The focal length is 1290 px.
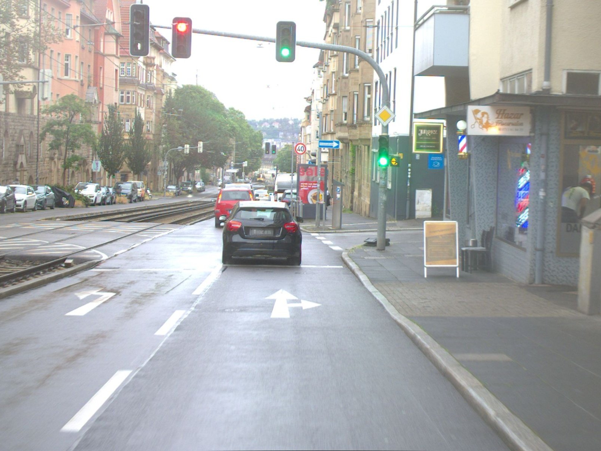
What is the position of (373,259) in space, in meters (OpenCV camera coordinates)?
(1.70, 0.78, 29.78)

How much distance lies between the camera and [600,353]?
12443 millimetres

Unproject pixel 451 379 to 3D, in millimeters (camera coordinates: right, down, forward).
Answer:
(1315, 1330, 11202)

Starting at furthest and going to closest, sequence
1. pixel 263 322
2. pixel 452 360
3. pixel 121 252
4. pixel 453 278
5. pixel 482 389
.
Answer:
pixel 121 252 → pixel 453 278 → pixel 263 322 → pixel 452 360 → pixel 482 389

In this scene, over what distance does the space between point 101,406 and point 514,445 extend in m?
3.15

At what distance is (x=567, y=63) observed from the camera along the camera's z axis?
21.6 m

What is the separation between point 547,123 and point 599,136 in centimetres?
94

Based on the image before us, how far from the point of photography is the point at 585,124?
21640 mm

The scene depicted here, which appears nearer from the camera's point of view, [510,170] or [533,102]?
[533,102]

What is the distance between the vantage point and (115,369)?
1168 centimetres

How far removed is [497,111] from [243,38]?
12819 millimetres

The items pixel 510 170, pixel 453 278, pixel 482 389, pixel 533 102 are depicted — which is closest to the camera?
pixel 482 389

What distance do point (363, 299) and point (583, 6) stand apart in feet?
20.7

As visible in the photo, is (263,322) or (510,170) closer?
(263,322)

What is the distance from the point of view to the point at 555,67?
2152 cm

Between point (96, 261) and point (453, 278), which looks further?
point (96, 261)

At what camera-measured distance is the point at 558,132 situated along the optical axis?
21.5 meters

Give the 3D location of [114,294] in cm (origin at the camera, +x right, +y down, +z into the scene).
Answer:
(-295, 108, 2045)

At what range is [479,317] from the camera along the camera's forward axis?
16968 mm

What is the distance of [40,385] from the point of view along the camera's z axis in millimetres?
10616

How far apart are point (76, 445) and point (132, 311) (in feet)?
31.4

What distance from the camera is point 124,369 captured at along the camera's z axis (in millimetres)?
11863

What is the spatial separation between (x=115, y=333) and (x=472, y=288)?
28.5ft
